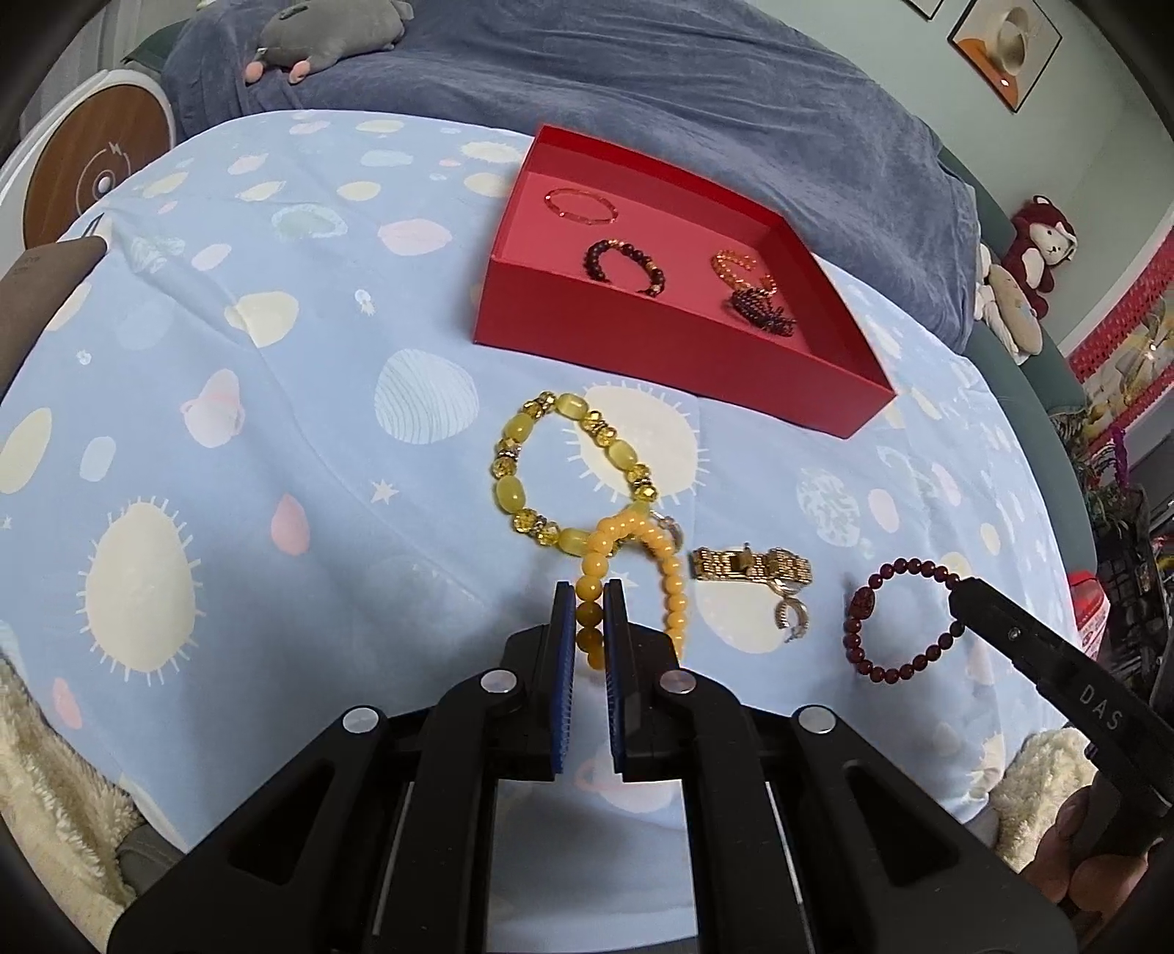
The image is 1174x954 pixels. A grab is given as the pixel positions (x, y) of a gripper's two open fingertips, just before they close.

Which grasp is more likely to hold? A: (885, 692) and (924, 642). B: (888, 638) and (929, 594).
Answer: A

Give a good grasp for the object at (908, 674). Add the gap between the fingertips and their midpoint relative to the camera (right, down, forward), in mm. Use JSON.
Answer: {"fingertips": [[881, 691], [926, 642]], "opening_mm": 52, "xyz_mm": [151, 89, 161]}

